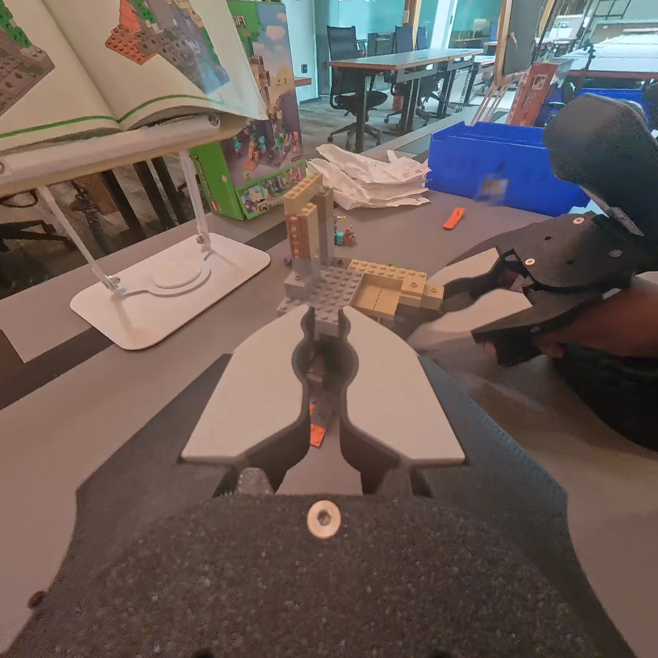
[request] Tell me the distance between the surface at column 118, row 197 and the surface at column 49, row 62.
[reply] approx. 176.0 centimetres
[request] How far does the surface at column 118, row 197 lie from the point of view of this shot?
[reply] approx. 156.5 centimetres
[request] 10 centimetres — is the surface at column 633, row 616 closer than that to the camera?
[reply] no
